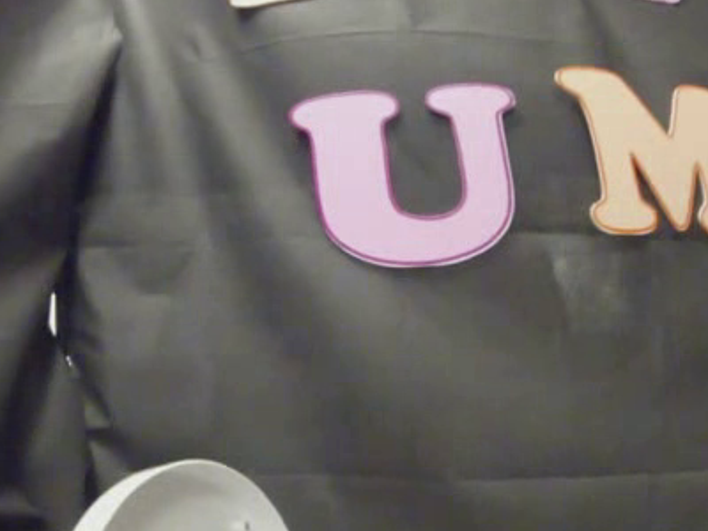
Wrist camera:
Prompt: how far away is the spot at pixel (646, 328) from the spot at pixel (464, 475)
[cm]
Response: About 34.8 centimetres

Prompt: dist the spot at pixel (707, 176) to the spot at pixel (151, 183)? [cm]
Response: About 83.9 centimetres

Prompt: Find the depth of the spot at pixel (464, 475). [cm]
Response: About 70.9 centimetres

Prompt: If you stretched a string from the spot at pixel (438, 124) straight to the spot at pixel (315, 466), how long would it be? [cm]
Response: About 57.5 centimetres

